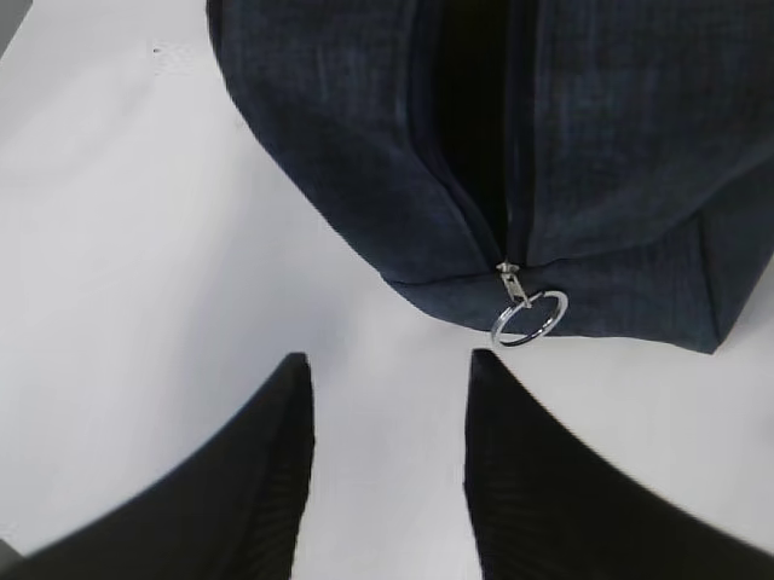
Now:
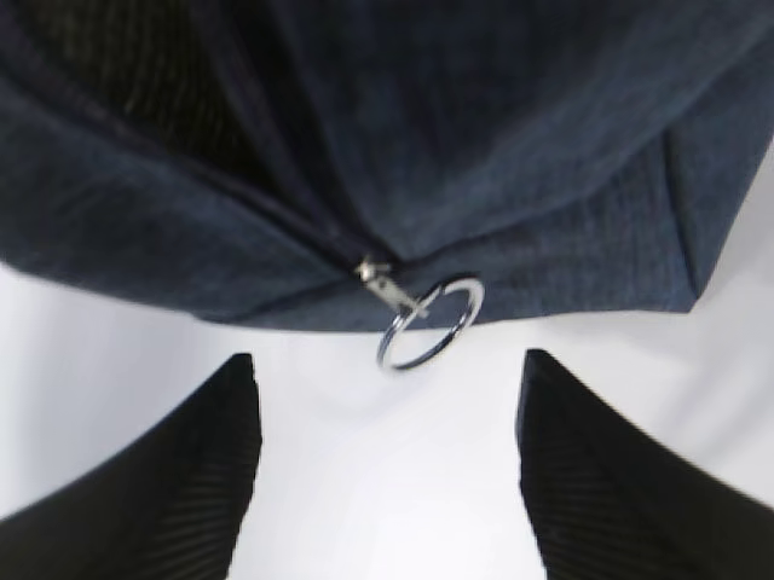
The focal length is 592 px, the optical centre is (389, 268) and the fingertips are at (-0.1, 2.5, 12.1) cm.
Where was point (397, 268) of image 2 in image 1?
[521, 270]
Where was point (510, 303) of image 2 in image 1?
[584, 318]
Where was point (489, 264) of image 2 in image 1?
[577, 282]
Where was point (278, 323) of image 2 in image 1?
[433, 296]
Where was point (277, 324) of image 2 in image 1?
[432, 296]
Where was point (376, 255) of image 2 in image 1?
[513, 258]
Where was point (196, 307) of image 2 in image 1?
[397, 269]
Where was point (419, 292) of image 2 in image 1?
[529, 291]
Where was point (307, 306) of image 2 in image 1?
[458, 286]
